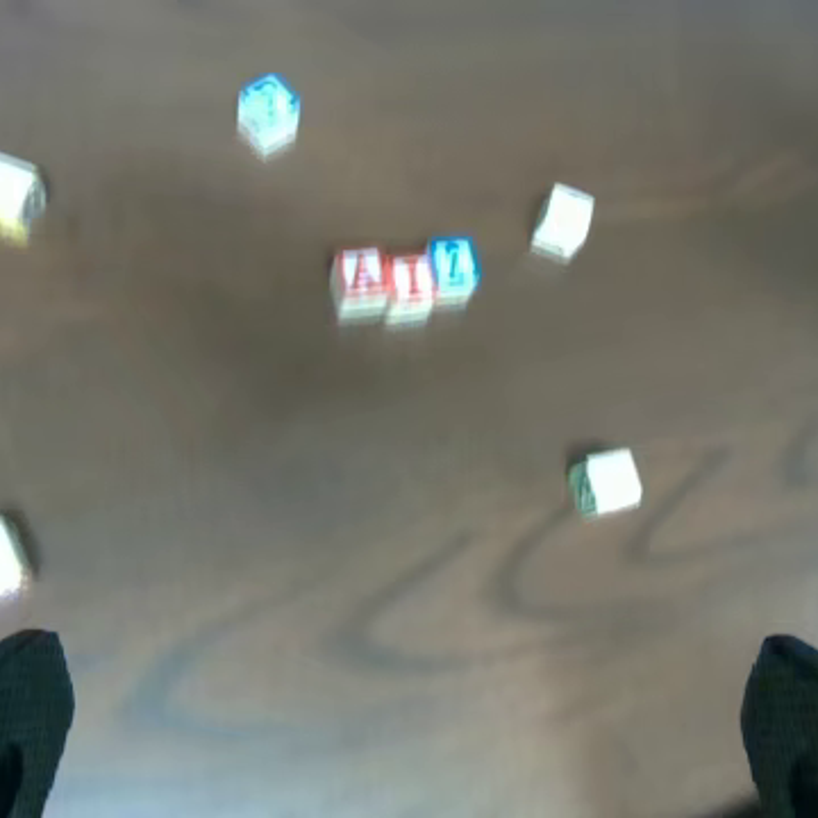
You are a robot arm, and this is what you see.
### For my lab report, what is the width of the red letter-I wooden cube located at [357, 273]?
3.5 cm.

